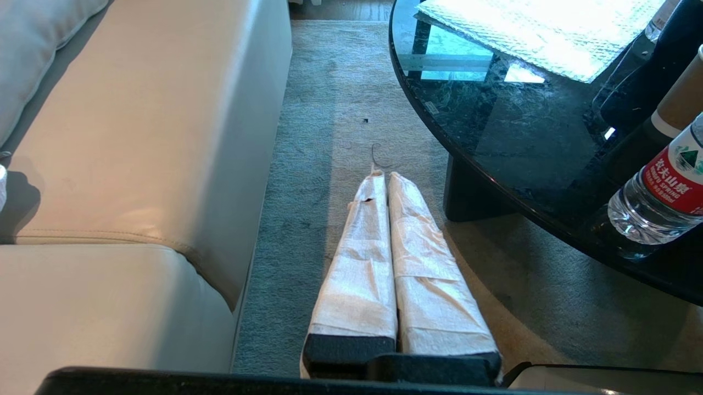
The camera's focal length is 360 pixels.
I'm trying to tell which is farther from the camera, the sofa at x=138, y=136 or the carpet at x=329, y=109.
the carpet
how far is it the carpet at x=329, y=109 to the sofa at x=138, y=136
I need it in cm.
73.6 cm
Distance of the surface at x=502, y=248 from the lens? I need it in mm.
840 mm
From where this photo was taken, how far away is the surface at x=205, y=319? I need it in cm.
44.0 cm
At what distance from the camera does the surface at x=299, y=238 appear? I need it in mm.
861 mm
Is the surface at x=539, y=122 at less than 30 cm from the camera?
nope
